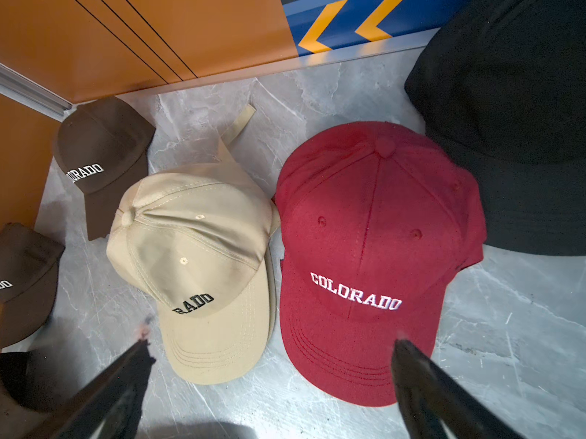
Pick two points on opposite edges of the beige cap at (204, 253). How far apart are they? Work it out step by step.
Actual size: about 22.9 cm
Edges: (157, 174), (262, 352)
Size in the image = sqrt((262 - 157)^2 + (352 - 174)^2) = 207 px
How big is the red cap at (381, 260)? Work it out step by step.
Actual size: about 24.5 cm
Edges: (377, 122), (387, 404)
Size in the image = sqrt((387 - 377)^2 + (404 - 122)^2) = 282 px
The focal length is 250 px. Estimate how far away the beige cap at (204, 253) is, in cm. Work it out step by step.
Depth = focal length * actual size / size in the image = 250 * 22.9 / 207 = 27.7 cm
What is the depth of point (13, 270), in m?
0.453
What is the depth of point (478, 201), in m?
0.221
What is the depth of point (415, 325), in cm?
23.7
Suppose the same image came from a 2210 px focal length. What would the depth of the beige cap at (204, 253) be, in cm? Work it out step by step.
Depth = focal length * actual size / size in the image = 2210 * 22.9 / 207 = 244.5 cm
